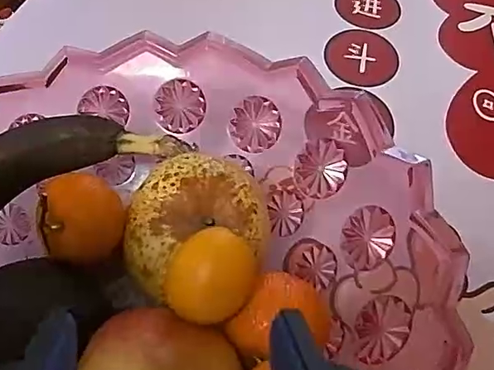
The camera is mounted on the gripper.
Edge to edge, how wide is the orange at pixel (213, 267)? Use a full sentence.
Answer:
Edge to edge, the orange at pixel (213, 267) spans 32 millimeters.
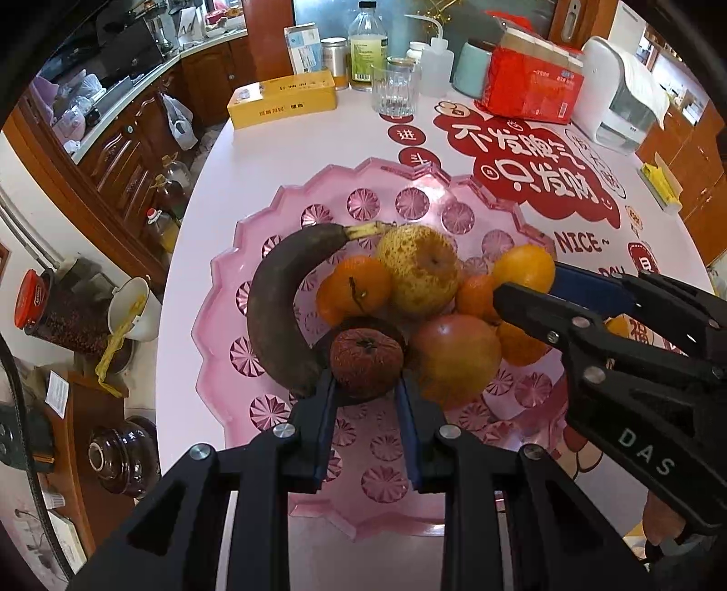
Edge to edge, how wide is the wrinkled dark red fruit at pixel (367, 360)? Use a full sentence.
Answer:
Edge to edge, the wrinkled dark red fruit at pixel (367, 360) spans 30 millimeters.
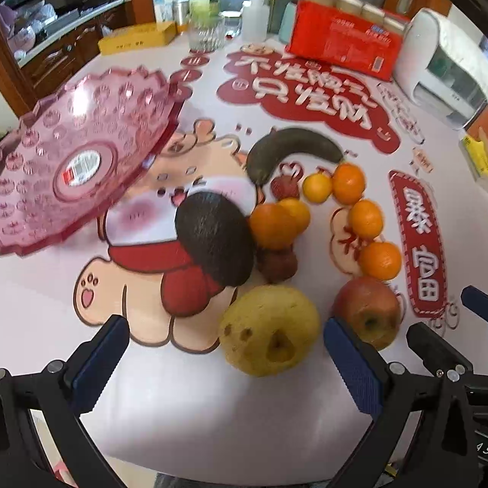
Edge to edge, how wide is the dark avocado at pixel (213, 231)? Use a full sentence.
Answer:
Edge to edge, the dark avocado at pixel (213, 231) spans 52 millimeters.
